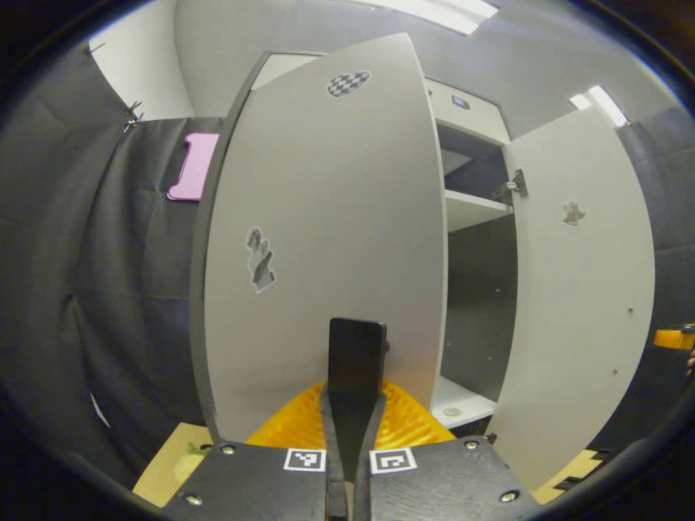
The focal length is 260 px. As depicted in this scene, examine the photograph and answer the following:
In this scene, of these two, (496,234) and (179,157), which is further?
(179,157)

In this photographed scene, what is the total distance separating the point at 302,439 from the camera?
77mm

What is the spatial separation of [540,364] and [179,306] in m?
0.898

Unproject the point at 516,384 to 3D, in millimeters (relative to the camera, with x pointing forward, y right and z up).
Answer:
(314, 286, -239)

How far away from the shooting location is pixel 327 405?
110mm

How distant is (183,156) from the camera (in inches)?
27.11

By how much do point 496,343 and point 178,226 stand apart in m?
0.893

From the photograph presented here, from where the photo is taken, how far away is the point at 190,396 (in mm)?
640

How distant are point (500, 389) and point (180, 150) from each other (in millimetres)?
1163

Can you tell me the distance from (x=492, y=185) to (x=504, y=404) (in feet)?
1.498

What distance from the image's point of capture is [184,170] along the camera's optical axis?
0.699 m

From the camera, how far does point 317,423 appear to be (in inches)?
3.60

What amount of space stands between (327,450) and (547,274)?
0.389m

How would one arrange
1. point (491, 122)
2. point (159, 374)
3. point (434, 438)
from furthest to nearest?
1. point (159, 374)
2. point (491, 122)
3. point (434, 438)

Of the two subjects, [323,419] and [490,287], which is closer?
[323,419]

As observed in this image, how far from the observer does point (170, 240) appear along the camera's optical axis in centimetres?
65.3

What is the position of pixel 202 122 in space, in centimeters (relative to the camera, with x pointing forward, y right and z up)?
(75.8, -57.6, 62.4)

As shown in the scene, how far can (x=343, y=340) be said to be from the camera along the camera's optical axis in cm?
13.1

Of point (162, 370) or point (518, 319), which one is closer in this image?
point (518, 319)

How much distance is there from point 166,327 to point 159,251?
0.271 m

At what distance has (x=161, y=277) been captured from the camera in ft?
2.095

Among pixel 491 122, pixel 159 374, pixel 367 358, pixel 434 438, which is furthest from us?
pixel 159 374

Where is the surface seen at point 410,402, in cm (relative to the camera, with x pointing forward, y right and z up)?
(10.7, 3.1, -8.1)
